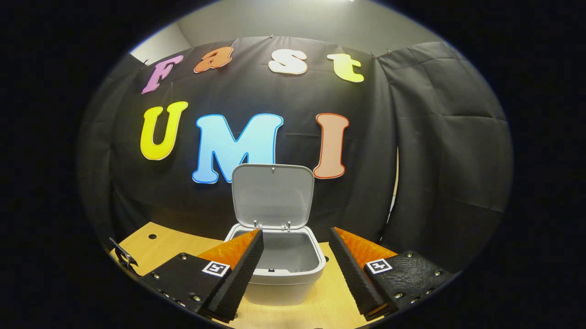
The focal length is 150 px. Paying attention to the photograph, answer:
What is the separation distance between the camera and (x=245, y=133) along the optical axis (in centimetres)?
50.2

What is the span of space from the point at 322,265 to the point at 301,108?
582mm

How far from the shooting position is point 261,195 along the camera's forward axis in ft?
1.090

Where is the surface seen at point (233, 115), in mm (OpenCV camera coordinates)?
(-230, -236, 498)

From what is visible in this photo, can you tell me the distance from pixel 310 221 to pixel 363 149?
45.5 centimetres

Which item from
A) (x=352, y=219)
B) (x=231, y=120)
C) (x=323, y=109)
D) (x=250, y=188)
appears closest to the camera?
(x=250, y=188)

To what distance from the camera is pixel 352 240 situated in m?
0.108

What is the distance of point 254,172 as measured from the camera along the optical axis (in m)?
0.313

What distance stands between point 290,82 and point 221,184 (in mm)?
562

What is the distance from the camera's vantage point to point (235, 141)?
0.497 meters

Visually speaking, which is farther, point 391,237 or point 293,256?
point 391,237

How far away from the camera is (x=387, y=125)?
575mm

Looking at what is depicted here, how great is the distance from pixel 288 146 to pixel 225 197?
1.103ft

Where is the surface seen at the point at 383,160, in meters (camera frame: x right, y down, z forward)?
(0.427, -0.048, 0.595)

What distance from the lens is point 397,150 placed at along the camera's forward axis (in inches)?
22.31

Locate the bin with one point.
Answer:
(279, 269)

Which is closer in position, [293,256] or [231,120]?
[293,256]

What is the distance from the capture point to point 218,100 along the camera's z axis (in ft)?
1.589
